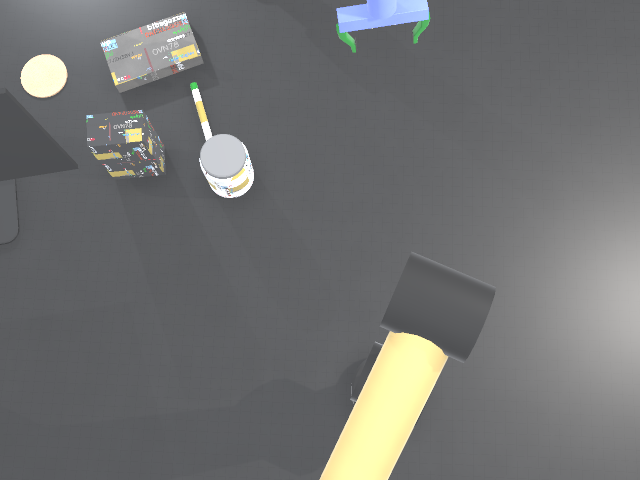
### Work out how far the box near (126,144) is from the point at (103,44).
A. 1.0 ft B. 0.5 ft
A. 1.0 ft

### How far from the camera would you say the point at (227,143) is?
A. 4.7 ft B. 2.8 ft C. 1.7 ft
A. 4.7 ft

### closer to camera: the box near (126,144) or the coaster near (44,76)?
A. the coaster B. the box
B. the box

### How far into the scene is the marker near (201,110), counting from the camera?
A. 44.9 ft B. 10.5 ft C. 21.7 ft D. 5.1 ft
D. 5.1 ft

